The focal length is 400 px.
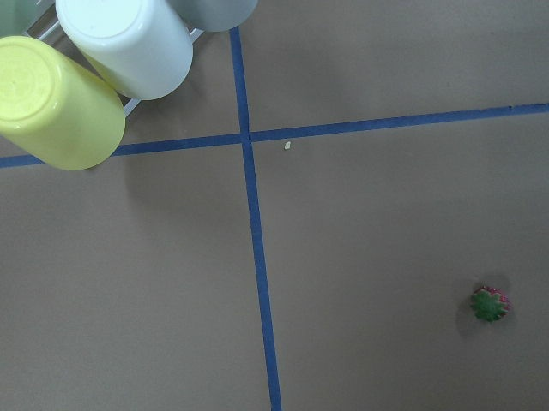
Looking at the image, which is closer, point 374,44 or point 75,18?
point 75,18

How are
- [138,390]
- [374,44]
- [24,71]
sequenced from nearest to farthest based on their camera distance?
[24,71] → [138,390] → [374,44]

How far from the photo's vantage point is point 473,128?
1.293 ft

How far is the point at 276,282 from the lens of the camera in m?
0.379

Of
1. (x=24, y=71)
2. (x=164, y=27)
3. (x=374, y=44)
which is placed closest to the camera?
(x=24, y=71)

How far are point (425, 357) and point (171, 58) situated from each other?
34.4 cm

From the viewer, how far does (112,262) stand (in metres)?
0.373

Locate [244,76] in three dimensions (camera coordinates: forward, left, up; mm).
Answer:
(387, 30, 128)

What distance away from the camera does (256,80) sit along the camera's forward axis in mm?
388

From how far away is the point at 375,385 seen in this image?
0.378 meters

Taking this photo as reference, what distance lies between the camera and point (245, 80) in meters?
0.387

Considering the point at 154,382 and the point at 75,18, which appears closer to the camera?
the point at 75,18

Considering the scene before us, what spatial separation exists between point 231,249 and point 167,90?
15.5cm

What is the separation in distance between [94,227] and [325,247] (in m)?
0.218

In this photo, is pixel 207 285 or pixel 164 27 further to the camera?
pixel 207 285

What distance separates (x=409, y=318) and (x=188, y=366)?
0.702ft

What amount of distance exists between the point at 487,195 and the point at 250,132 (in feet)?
0.787

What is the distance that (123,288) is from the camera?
37.2 centimetres

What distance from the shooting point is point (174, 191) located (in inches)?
14.91

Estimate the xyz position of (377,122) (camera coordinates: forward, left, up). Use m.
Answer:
(0.391, -0.100, 0.083)

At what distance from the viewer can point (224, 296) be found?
1.233 ft

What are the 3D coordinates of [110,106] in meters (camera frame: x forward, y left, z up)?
(0.282, 0.116, 0.072)

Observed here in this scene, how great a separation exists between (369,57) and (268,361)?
310 millimetres
